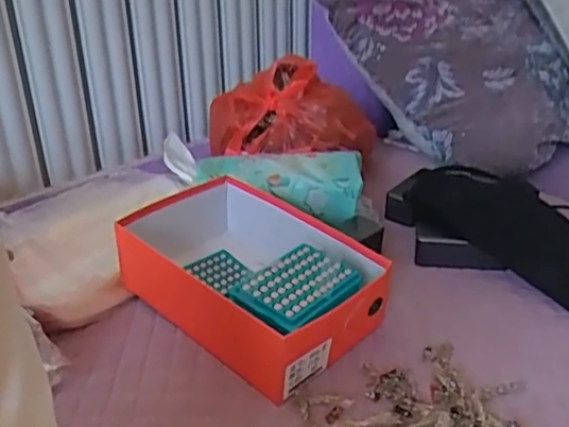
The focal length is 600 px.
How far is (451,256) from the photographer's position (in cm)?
85.2

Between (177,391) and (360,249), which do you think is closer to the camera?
(177,391)

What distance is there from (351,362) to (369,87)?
0.69 metres

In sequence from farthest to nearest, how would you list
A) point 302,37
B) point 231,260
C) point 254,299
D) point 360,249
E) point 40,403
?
point 302,37 > point 231,260 > point 360,249 > point 254,299 > point 40,403

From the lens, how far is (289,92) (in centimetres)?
104.0

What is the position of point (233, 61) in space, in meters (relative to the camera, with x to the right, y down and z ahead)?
(-0.121, -0.357, 1.417)

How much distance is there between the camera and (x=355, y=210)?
897mm

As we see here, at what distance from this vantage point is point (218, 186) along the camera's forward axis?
87.3cm

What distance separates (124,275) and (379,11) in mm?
784

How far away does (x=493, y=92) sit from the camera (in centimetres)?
112.7

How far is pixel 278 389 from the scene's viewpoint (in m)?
0.64

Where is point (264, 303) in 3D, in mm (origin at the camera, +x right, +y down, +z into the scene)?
(-21, 96, 648)

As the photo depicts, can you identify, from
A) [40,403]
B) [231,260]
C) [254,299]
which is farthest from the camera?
[231,260]

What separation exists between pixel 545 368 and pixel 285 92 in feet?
1.96

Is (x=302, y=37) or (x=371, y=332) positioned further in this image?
(x=302, y=37)

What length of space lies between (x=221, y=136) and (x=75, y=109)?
11.88 inches

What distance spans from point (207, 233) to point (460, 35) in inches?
24.79

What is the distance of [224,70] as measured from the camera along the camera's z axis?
1406 mm

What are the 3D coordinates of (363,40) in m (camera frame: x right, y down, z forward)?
(0.154, -0.336, 1.177)

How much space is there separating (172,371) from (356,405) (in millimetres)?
213

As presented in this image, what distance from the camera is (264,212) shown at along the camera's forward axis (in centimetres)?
84.4

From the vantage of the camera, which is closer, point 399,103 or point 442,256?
point 442,256

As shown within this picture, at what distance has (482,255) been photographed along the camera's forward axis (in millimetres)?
834
